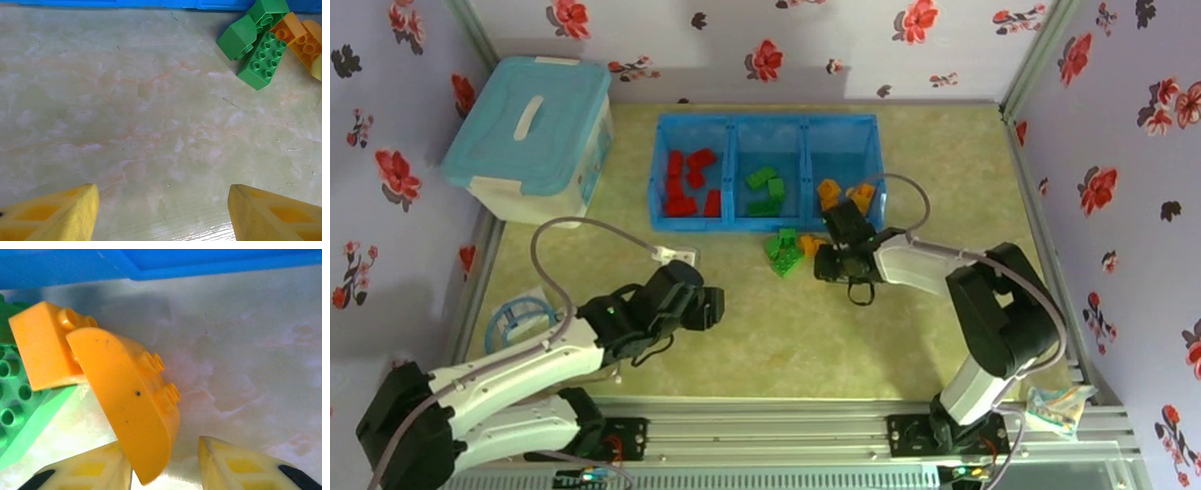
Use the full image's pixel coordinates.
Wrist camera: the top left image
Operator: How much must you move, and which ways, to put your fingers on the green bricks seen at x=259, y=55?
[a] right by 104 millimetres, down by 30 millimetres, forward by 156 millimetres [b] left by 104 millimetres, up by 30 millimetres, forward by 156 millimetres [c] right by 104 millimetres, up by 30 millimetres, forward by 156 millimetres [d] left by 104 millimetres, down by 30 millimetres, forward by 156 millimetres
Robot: [c] right by 104 millimetres, up by 30 millimetres, forward by 156 millimetres
